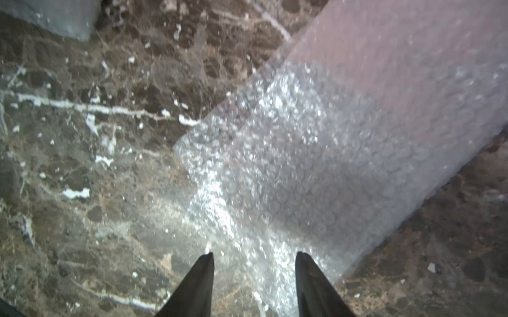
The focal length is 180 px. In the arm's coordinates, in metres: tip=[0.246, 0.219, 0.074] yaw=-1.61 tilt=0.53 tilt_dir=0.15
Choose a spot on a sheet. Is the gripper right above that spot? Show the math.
Sheet: at (330, 150)
Spot straight below the gripper: (260, 228)
Offset right in the picture: about 0.058 m
Offset up in the picture: about 0.063 m
Picture right, in the arm's axes = (cos(yaw), sin(yaw)) = (cos(-1.61), sin(-1.61)) = (-0.039, -0.999)
Picture up, in the arm's axes = (-sin(yaw), cos(yaw)) = (0.999, -0.039)
Move = offset right * picture right + offset up * picture up = 0.058 * (-0.039, -0.999) + 0.063 * (0.999, -0.039) = (0.061, -0.060) m
Goal = tip + move = (0.246, 0.219) + (0.061, -0.060) = (0.307, 0.159) m
Length of the move = sqrt(0.061^2 + (-0.060)^2) = 0.086 m
Lined up (within 0.02 m)? 0.086 >= 0.02, so no
